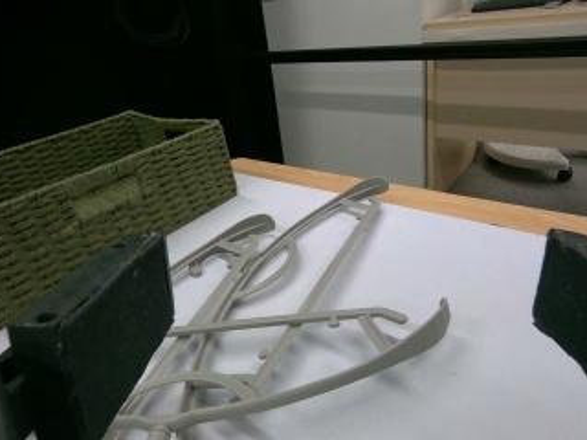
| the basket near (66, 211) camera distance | 45.5 cm. |
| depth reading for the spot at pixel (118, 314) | 7.5 cm. |
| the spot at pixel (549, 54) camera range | 88.4 cm. |
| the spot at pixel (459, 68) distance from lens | 135.3 cm. |
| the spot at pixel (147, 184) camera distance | 52.2 cm. |
